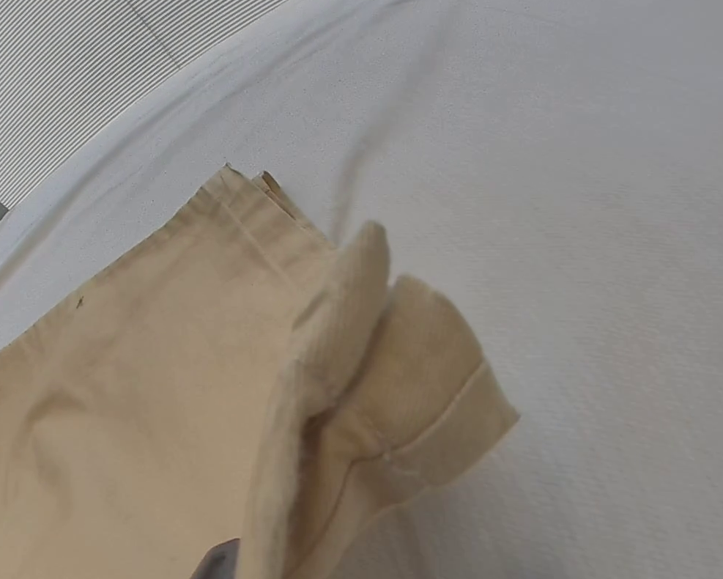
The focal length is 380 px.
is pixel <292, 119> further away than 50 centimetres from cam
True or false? false
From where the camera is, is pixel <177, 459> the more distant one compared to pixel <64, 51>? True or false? false
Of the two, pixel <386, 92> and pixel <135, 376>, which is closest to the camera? pixel <135, 376>
